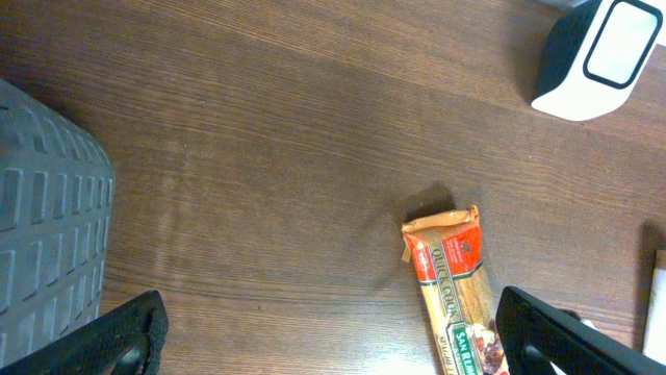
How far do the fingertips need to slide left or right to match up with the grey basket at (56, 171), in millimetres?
156mm left, more or less.

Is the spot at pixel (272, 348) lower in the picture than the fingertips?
Yep.

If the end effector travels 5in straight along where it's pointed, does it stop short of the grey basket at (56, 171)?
nope

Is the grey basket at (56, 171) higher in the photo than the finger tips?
Yep.

